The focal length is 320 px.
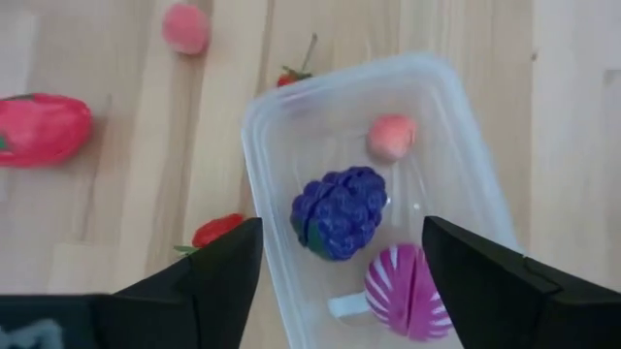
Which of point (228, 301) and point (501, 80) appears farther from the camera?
point (501, 80)

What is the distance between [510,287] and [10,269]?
0.31 meters

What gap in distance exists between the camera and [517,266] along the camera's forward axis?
0.224 feet

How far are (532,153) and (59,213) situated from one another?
0.34 metres

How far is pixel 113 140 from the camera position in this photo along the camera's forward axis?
230 millimetres

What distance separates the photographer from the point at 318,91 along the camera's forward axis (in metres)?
0.17

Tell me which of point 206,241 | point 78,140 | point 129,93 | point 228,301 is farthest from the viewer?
point 129,93

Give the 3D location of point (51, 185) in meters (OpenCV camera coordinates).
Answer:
(-0.192, 0.007, 0.229)

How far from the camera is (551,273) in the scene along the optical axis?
65 millimetres

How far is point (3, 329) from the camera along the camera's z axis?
0.115 ft

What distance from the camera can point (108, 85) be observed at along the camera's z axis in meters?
0.23

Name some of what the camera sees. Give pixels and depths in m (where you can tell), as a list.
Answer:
- tupperware [427, 184]: 0.212 m
- small peach-pink fruit [390, 137]: 0.190 m
- pink striped fruit [408, 292]: 0.165 m
- small red stemmed fruit [292, 76]
- strawberry [215, 230]
- pink ball [185, 28]: 0.214 m

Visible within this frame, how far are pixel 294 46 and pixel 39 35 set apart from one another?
20.2 cm

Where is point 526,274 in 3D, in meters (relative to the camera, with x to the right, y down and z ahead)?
(0.044, 0.020, 0.064)

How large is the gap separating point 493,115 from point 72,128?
11.18 inches

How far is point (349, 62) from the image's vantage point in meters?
0.23

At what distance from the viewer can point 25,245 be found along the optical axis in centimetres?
22.5

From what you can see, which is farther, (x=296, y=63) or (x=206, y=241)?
(x=296, y=63)
